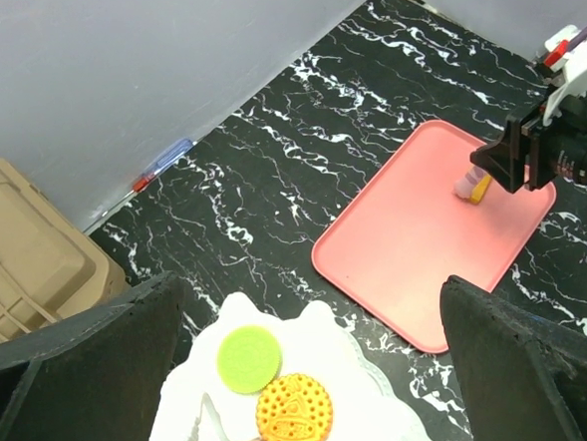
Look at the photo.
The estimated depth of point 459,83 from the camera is 69.4 centimeters.
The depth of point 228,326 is 30.0 centimeters.
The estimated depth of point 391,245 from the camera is 58.3 centimeters.
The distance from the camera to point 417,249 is 57.5 centimeters.
